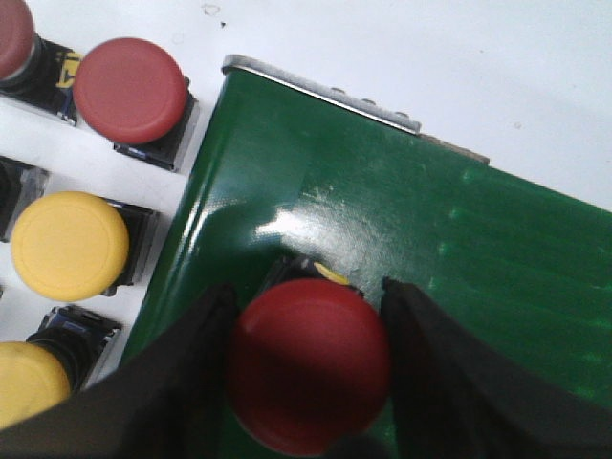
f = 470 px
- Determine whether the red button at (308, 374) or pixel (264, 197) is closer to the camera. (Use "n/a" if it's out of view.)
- the red button at (308, 374)
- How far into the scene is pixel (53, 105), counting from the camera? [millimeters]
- About 208 mm from the camera.
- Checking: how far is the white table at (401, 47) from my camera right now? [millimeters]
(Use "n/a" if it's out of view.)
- About 262 mm from the camera.
